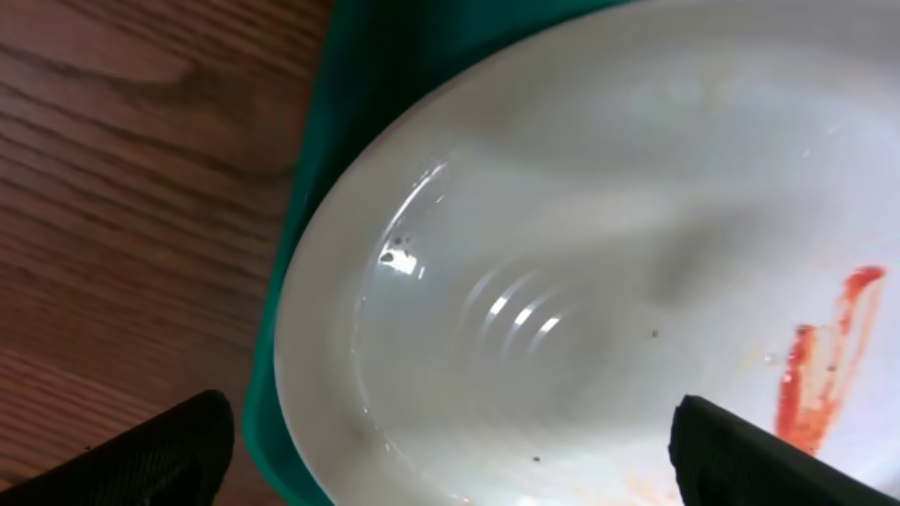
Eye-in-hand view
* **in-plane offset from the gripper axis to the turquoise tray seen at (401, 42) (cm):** left by 1 / up by 7
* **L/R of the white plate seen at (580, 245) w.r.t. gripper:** right
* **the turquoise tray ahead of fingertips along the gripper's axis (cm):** 3
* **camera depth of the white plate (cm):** 11
